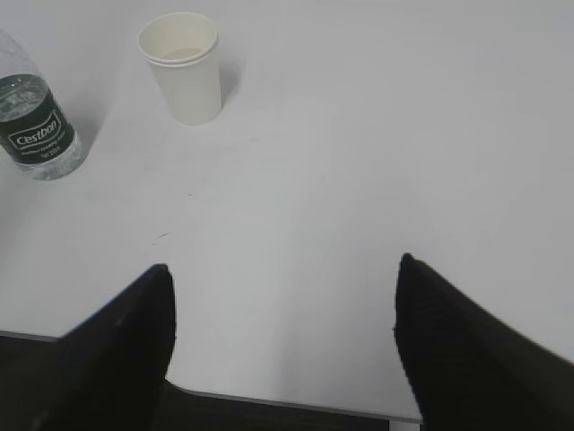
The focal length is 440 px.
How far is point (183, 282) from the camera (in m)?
0.353
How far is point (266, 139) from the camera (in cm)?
43.7
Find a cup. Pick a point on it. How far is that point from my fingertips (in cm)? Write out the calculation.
Where the fingertips would meet: at (284, 291), depth ≈ 12.1 cm
Cup: at (184, 67), depth ≈ 37.6 cm
Ahead = object depth - fingertip depth = 37.6 - 12.1 = 25.5 cm
Right of the fingertips ≈ -8.8 cm
Down from the fingertips ≈ -13.7 cm
Distance = √(ahead² + right² + down²) = √(25.5² + (-8.8)² + (-13.7)²) = 30.3 cm
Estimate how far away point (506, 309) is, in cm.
33.4
